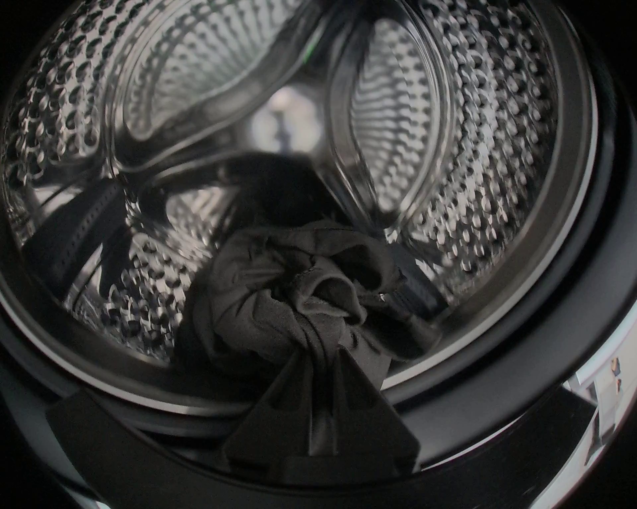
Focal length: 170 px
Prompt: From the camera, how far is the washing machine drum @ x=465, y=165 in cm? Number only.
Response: 19.4

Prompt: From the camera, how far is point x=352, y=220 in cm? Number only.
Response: 26.6

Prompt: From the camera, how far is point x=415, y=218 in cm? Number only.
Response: 28.3

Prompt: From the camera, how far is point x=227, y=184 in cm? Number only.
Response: 19.9

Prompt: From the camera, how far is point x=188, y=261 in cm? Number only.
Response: 24.1

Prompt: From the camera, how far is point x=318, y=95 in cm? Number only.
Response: 14.7

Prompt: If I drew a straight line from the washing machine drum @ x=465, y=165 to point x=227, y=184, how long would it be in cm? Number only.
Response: 34.5

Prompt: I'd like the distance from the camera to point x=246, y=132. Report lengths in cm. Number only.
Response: 15.8

